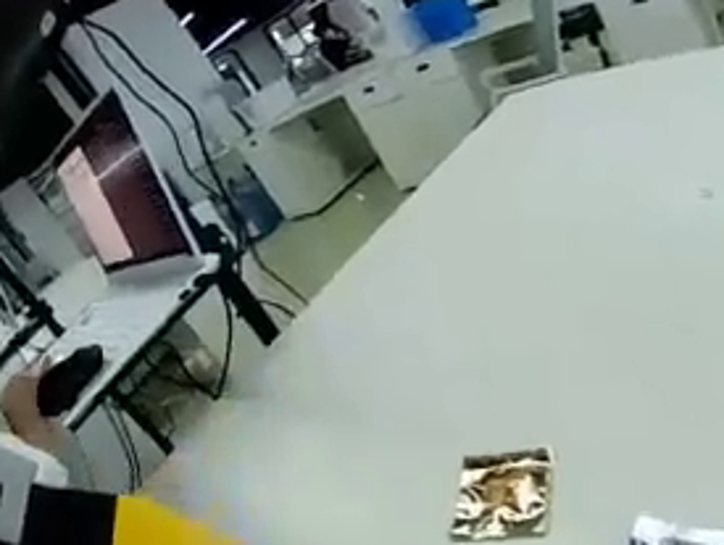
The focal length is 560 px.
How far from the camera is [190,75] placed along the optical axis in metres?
4.317

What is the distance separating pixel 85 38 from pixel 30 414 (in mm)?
4308

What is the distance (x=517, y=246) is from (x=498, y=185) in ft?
0.624

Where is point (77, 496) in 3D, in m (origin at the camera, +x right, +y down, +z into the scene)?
(-0.066, 0.050, 0.108)

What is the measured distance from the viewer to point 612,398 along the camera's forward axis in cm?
33.8

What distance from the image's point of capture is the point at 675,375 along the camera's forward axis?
324 mm

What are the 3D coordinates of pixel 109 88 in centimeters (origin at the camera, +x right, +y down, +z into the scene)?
(-28.1, -22.7, 57.4)

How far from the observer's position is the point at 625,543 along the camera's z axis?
0.806 feet

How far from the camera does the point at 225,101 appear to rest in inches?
156.66

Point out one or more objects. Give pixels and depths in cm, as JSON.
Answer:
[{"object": "white table", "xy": [691, 256], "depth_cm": 41.3}, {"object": "gold sachet", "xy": [506, 496], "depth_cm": 31.6}]

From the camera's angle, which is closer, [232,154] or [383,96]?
[383,96]

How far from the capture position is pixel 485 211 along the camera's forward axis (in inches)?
27.22

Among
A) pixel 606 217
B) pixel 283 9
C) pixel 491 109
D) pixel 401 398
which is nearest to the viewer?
pixel 401 398

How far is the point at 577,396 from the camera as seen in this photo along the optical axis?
0.357 m

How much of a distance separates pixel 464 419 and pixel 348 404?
5.16 inches

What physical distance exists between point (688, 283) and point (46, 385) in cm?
63.7

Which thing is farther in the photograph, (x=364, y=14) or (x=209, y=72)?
(x=209, y=72)

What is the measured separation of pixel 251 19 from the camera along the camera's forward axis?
5.227 metres
